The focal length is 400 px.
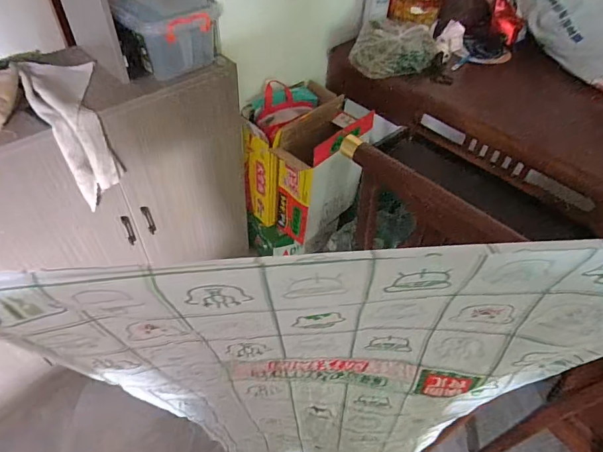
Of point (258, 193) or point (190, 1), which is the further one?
point (258, 193)

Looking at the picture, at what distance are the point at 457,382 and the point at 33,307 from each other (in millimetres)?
423

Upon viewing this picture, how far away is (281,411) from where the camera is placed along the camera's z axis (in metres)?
0.598

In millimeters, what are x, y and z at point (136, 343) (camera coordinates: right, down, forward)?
(-158, 113, 381)

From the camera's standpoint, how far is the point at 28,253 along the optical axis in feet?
3.114

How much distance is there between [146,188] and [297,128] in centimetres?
48.5

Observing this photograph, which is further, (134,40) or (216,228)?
(216,228)

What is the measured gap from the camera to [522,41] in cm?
140.9

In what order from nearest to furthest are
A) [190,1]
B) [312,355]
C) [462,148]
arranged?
[312,355] < [190,1] < [462,148]

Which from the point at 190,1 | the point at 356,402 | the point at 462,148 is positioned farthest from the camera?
the point at 462,148

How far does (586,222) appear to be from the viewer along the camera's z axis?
3.681 ft

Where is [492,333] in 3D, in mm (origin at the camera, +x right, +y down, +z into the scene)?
(185, 104, 385)

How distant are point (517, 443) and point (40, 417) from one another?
1.472m

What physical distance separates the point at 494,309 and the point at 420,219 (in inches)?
13.05

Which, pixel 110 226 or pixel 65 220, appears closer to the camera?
pixel 65 220

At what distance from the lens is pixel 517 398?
1.375 meters

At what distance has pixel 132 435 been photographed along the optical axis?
4.116ft

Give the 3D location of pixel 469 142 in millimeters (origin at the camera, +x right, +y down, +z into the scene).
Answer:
(525, -262, 1243)

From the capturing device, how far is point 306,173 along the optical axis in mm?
1263

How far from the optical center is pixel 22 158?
2.691ft

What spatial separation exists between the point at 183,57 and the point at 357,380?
0.848 meters

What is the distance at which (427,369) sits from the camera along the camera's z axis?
44.2 centimetres

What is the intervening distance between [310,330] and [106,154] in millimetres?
755
